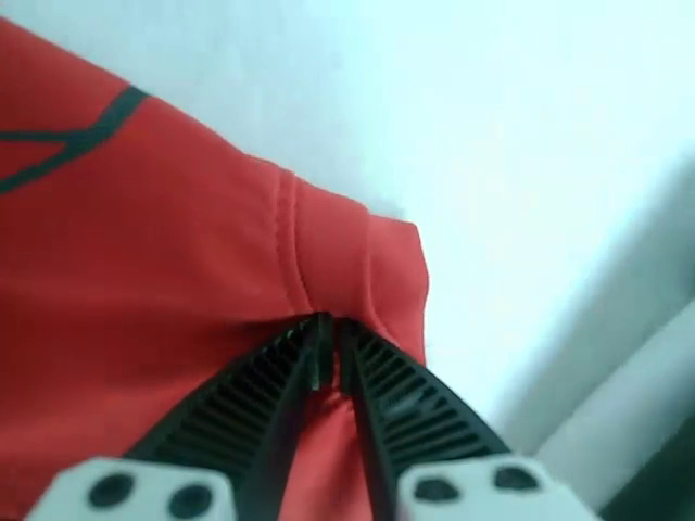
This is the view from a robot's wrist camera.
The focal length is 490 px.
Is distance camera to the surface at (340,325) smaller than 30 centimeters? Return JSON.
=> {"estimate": true}
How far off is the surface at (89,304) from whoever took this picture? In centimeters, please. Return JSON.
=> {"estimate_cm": 11.8}
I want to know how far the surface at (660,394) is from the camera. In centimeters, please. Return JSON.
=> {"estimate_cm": 12.1}
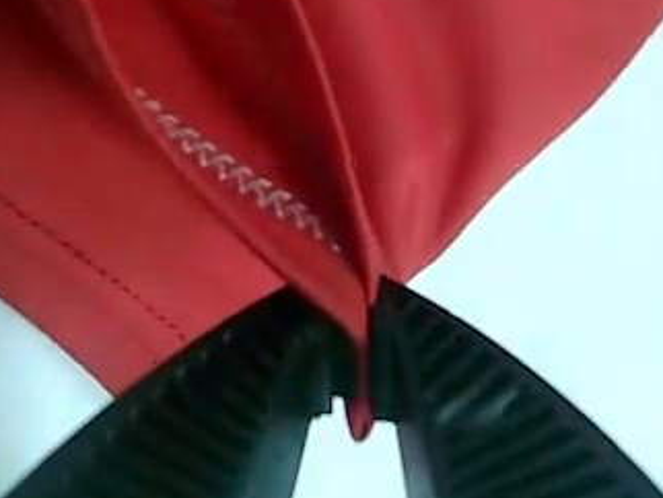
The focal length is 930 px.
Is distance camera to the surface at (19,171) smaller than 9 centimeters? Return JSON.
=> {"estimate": false}
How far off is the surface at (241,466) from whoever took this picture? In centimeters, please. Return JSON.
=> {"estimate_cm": 9.8}
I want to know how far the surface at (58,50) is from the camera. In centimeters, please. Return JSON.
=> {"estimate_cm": 15.9}
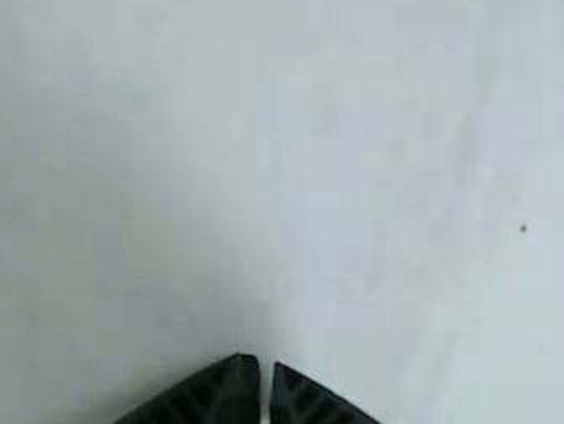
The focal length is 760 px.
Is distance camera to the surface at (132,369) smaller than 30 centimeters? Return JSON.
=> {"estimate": true}
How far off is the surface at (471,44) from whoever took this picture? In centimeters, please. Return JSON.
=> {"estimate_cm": 12.3}
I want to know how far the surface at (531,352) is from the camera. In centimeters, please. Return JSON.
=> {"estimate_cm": 12.9}
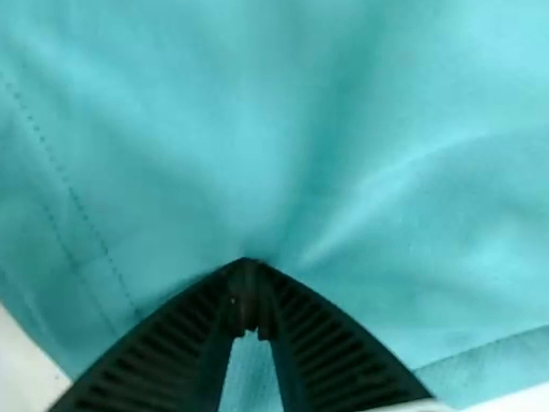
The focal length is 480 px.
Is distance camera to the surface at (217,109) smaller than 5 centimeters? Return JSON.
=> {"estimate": false}
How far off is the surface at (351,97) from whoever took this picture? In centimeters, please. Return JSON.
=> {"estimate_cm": 11.0}
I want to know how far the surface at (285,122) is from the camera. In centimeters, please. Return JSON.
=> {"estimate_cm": 11.0}
